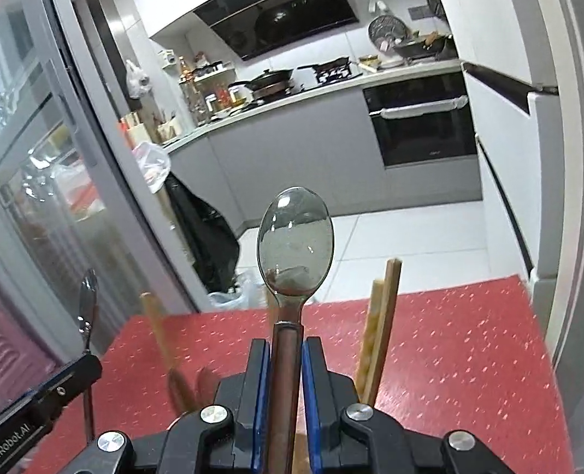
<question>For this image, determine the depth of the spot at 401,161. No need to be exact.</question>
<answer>approx. 1.8 m</answer>
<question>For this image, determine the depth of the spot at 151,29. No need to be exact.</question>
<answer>approx. 1.9 m</answer>
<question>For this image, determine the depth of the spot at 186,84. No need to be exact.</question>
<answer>approx. 2.2 m</answer>
